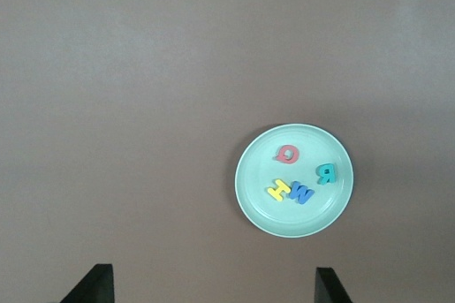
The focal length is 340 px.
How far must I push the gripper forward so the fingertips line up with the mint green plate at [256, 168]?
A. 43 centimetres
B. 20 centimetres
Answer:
A
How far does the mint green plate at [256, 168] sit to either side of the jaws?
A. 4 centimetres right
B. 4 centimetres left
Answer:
A
